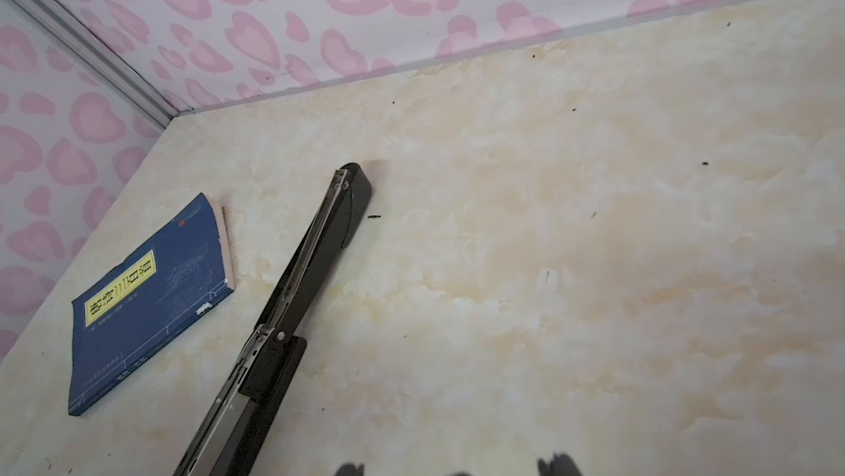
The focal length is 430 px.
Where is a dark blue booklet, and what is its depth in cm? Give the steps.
Location: (173, 278)
Edge pixels: (72, 363), (226, 234)
Span in pixels = sqrt((226 - 72)^2 + (363 - 234)^2) = 201 px
True span ≈ 19.1 cm
Distance from the camera = focal length * true span / span in pixels = 430 * 19.1 / 201 = 40.9 cm
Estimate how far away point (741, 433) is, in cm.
18.9
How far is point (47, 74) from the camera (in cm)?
61.1
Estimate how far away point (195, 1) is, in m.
0.517
